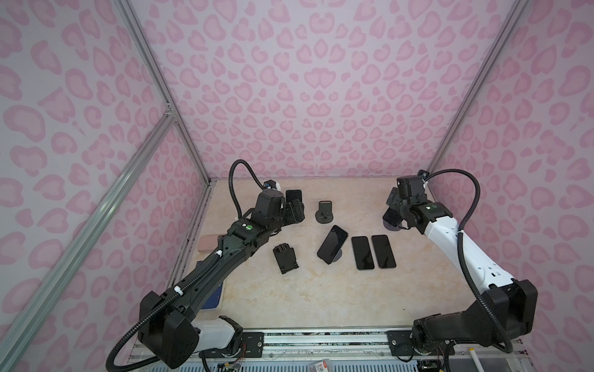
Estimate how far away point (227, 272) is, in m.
0.498
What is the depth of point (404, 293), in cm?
85.7
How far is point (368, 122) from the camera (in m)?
1.029
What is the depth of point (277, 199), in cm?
59.2
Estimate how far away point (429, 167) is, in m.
1.217
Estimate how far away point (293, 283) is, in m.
0.878
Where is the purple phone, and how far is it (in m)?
(362, 251), 0.952 m
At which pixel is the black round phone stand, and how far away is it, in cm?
(324, 216), 102.3 cm
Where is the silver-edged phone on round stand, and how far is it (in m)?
(384, 254), 0.947 m
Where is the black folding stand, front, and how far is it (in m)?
(285, 255), 0.865 m
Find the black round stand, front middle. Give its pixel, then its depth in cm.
(339, 257), 94.6 cm
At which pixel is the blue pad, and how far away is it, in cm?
(217, 299), 82.0 cm
